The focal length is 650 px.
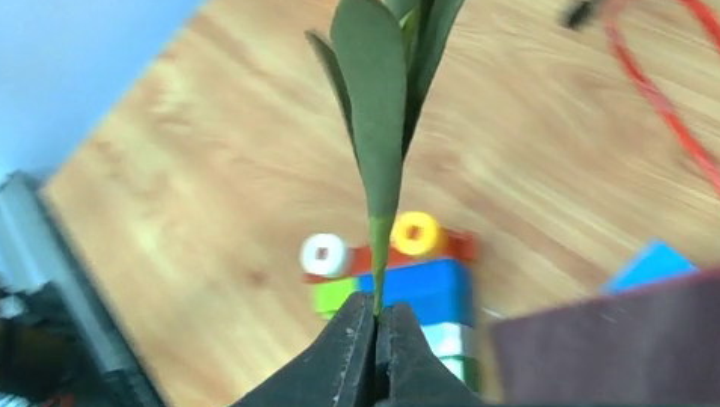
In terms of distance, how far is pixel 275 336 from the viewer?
478 millimetres

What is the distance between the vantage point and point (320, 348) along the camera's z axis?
0.350 ft

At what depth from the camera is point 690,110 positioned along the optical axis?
392mm

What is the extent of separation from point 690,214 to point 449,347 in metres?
0.160

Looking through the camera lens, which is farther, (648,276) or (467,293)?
(467,293)

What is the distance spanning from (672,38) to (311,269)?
283mm

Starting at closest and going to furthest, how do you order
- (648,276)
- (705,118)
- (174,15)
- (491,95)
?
1. (648,276)
2. (705,118)
3. (491,95)
4. (174,15)

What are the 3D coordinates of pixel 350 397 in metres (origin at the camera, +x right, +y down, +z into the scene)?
(-0.001, 0.026, 0.087)

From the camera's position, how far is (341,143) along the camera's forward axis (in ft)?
1.751

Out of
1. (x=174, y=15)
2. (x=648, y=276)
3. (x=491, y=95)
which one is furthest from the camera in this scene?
(x=174, y=15)

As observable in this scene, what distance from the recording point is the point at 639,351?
1.044 ft

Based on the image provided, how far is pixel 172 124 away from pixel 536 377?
1.535 ft

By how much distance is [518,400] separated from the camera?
1.116ft

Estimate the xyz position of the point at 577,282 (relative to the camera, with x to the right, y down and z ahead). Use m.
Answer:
(0.131, 0.048, 0.379)

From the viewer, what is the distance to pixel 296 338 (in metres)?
0.468

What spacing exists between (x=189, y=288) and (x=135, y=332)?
0.062 metres

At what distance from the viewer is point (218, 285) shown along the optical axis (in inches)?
20.96

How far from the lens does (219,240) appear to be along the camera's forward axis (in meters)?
0.556

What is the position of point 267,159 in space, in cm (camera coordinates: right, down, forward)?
(-7.9, -3.8, 57.3)

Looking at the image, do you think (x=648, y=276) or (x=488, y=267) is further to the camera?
(x=488, y=267)

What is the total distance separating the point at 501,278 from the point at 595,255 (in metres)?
0.060

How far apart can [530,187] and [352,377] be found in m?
0.353
